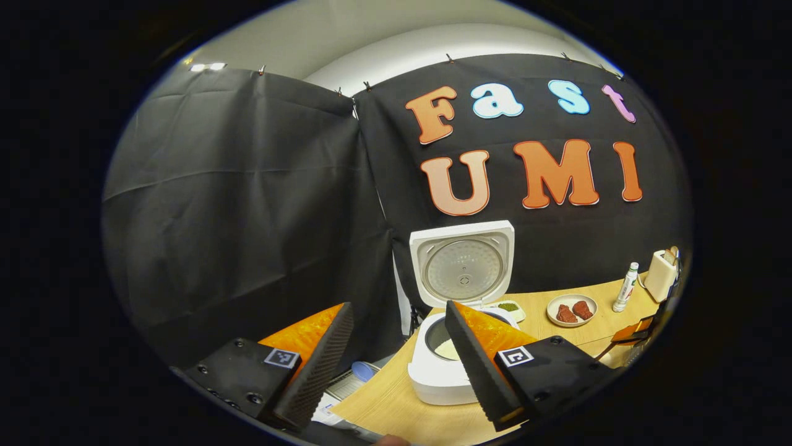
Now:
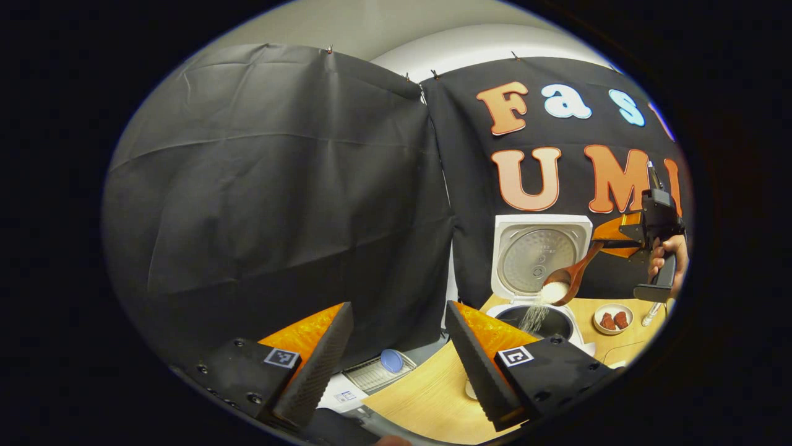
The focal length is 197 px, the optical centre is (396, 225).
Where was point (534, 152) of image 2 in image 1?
[462, 157]
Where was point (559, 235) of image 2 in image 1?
[477, 243]
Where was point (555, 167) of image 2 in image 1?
[484, 170]
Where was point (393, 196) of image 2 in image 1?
[323, 218]
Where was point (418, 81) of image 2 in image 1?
[351, 95]
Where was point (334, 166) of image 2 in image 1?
[261, 197]
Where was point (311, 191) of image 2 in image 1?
[242, 224]
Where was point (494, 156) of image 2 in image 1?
[423, 165]
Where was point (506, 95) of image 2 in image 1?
[434, 102]
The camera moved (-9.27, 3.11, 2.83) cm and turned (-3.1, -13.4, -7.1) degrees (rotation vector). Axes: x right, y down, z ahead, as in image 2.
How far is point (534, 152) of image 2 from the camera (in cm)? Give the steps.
Same point in image 1: (462, 157)
Lens distortion: too large to triangulate
Depth ≈ 66.7 cm
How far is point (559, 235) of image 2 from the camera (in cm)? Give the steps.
Same point in image 1: (477, 243)
Lens distortion: too large to triangulate
Depth ≈ 33.0 cm
